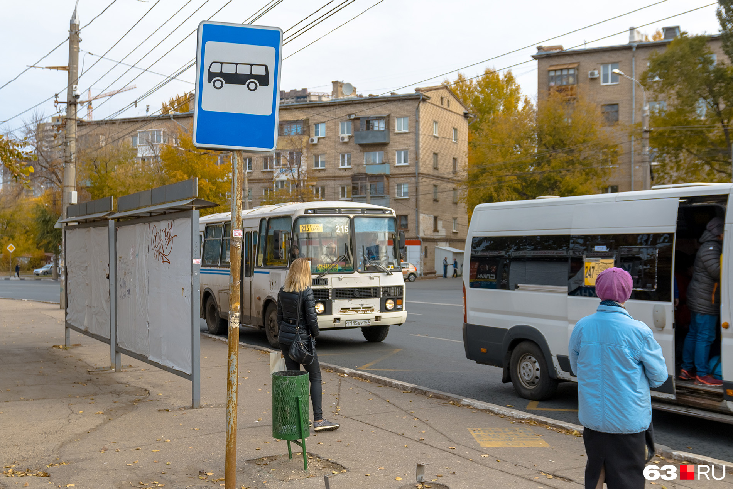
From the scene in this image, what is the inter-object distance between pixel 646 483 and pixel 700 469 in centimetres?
62

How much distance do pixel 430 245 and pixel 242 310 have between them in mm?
46625

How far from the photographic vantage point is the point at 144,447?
21.3 ft

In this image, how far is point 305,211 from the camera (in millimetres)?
13898

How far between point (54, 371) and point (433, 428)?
6.93 metres

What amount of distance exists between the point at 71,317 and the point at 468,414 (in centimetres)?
867

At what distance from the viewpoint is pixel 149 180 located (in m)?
51.7

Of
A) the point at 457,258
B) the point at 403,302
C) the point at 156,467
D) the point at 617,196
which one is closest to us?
the point at 156,467

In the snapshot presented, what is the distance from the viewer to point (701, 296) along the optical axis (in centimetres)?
727

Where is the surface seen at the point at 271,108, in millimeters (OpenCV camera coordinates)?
(-663, -950, 4809)

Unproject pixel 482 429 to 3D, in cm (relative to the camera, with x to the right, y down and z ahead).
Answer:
(122, 196, 730)

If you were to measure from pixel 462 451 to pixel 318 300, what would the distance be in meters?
7.27

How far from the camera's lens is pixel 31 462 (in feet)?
19.8

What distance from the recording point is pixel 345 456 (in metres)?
6.22

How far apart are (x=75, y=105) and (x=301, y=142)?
39.0 m

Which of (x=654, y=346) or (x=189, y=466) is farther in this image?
(x=189, y=466)

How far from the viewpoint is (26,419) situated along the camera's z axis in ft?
25.2

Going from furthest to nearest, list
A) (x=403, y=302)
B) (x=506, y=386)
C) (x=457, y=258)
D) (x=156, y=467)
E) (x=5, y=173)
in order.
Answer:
1. (x=457, y=258)
2. (x=5, y=173)
3. (x=403, y=302)
4. (x=506, y=386)
5. (x=156, y=467)

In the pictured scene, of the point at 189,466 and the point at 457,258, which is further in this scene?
the point at 457,258

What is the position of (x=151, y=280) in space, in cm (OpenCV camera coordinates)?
(-296, 49, 948)

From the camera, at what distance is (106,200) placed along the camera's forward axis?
11.2 meters

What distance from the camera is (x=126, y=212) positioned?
9984mm

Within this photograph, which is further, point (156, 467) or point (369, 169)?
point (369, 169)
